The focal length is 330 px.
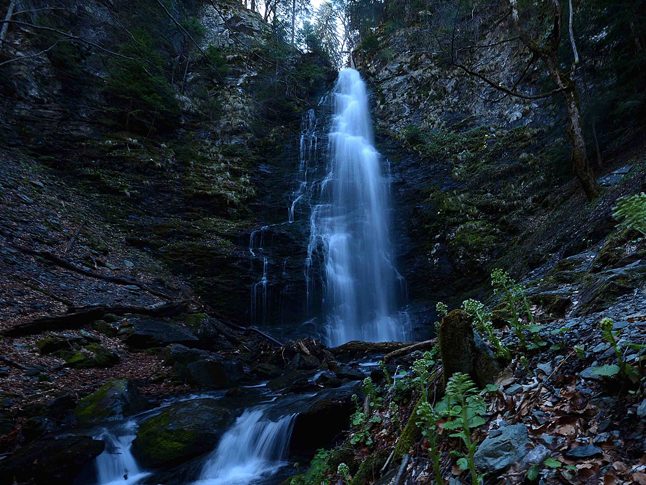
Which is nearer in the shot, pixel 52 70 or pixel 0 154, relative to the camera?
pixel 0 154

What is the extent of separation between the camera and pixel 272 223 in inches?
699

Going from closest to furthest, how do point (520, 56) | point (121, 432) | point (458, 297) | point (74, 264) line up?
point (121, 432) → point (74, 264) → point (458, 297) → point (520, 56)

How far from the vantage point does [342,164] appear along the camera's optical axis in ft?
69.5

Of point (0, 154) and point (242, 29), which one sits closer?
point (0, 154)

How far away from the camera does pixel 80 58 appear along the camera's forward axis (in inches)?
781

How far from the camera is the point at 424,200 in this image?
55.1ft

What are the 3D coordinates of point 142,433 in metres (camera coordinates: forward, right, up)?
(5.55, -3.03, -3.21)

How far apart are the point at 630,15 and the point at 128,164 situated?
67.1 ft

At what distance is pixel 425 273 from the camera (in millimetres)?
14797

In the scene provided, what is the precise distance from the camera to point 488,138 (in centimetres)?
1697

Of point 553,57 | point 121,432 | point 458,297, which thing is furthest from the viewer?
point 458,297

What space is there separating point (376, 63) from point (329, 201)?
48.6ft

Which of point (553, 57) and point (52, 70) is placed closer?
point (553, 57)

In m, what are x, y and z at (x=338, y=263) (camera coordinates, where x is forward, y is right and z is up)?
(16.25, 0.78, -1.03)

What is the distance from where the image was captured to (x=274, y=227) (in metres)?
16.9

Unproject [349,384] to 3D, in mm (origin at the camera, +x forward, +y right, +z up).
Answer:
(7152, 568, -3072)

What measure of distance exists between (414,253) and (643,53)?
9.81m

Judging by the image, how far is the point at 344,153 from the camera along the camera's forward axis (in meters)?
21.8

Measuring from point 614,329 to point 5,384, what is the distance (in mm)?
8412

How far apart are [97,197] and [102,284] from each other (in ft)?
21.0

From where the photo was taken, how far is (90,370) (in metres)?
7.30

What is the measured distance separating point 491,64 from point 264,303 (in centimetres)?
1850
